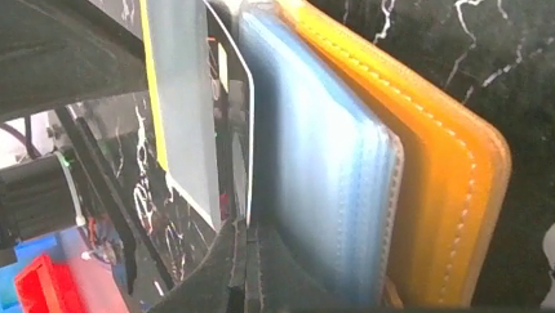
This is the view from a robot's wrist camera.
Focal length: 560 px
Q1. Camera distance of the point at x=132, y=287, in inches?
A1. 16.6

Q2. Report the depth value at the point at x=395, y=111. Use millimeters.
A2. 98

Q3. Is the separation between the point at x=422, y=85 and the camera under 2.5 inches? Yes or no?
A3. no

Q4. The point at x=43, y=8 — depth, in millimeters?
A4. 188

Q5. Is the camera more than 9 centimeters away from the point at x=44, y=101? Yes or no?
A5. yes

